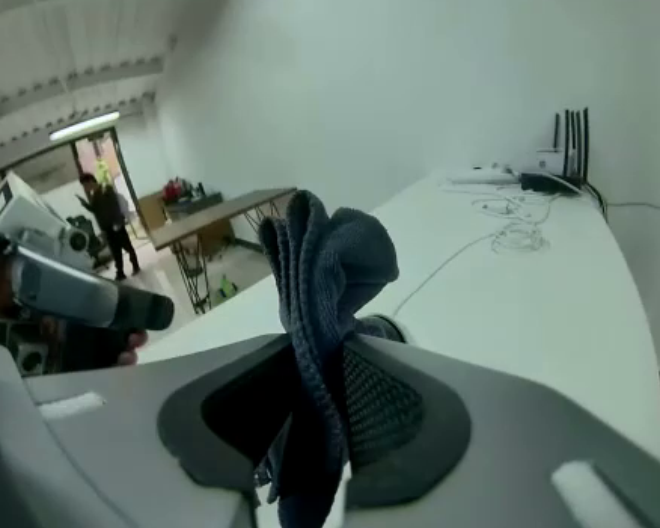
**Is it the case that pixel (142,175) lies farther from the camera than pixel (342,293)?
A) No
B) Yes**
B) Yes

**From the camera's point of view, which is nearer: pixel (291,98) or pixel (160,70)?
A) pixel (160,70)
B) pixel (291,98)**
B) pixel (291,98)

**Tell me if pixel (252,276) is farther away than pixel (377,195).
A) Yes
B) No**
A) Yes

